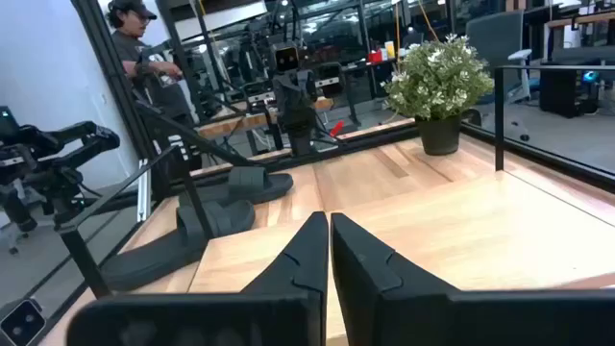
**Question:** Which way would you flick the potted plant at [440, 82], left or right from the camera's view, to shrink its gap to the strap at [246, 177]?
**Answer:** Left

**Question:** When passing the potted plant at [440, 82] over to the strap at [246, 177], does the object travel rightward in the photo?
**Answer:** No

